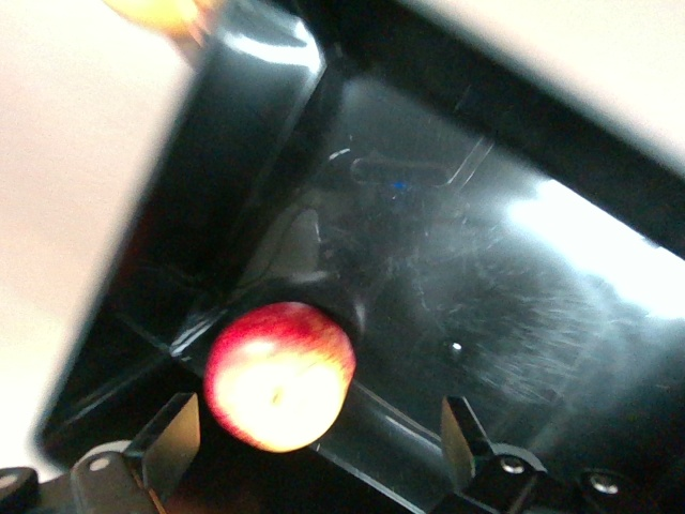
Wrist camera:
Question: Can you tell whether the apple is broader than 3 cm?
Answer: Yep.

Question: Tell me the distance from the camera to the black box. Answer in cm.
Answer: Roughly 20.5 cm.

